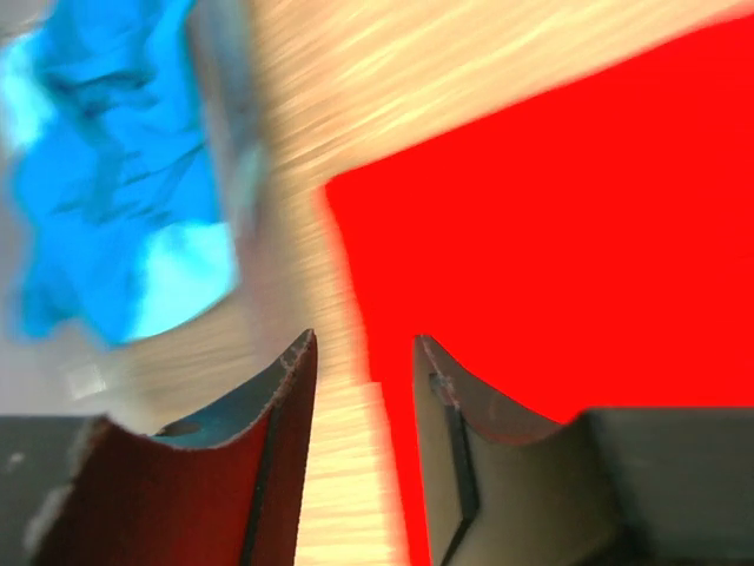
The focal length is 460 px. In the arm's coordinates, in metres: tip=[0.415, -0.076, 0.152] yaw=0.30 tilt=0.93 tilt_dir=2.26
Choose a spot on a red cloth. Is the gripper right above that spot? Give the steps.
Red cloth: at (567, 236)
Where the gripper would land: (473, 308)
Offset right in the picture ≈ 0.050 m
Offset up in the picture ≈ 0.040 m
Picture right, in the arm's axes = (cos(yaw), sin(yaw)) = (cos(0.30), sin(0.30)) = (0.955, 0.296)
Picture up, in the arm's axes = (-sin(yaw), cos(yaw)) = (-0.296, 0.955)
Move = offset right * picture right + offset up * picture up = 0.050 * (0.955, 0.296) + 0.040 * (-0.296, 0.955) = (0.036, 0.053) m
New position = tip + move = (0.415, -0.076) + (0.036, 0.053) = (0.451, -0.023) m
Length of the move = sqrt(0.036^2 + 0.053^2) = 0.064 m
Lined up (within 0.02 m)? 0.064 >= 0.02, so no
